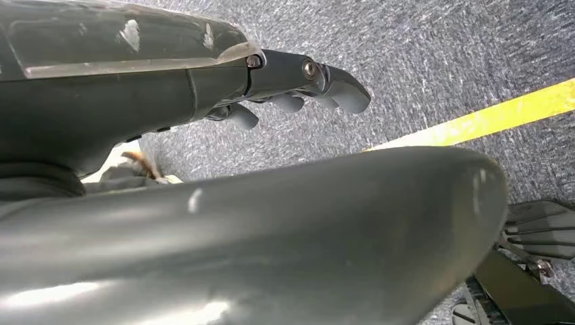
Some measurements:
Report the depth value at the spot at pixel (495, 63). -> Approximately 20.4 in.
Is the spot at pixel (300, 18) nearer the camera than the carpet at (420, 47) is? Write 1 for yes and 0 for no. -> 0
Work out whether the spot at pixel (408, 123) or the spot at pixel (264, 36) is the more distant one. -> That would be the spot at pixel (264, 36).
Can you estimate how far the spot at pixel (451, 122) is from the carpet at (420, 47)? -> Estimated: 6.6 in.
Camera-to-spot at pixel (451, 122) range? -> 23.0 in or so.
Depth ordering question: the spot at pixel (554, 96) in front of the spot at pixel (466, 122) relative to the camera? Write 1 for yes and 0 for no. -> 1
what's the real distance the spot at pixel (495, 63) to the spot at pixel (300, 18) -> Around 18.9 in.
